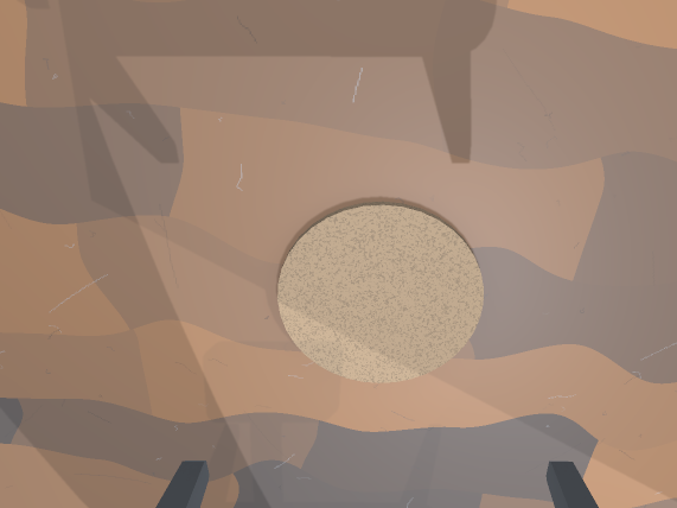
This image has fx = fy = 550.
The fingertips would draw even with the coaster at <381, 292> after a forward move of 0.103 m.
Along the gripper's pointing direction, the surface at <409, 435> lies ahead of the fingertips by 0.107 m.
I need to move sideways to line up with the surface at <409, 435>, and the move is 0.017 m right.
To point right at the surface at <660, 95>, I need to shift 0.107 m right and 0.079 m up.
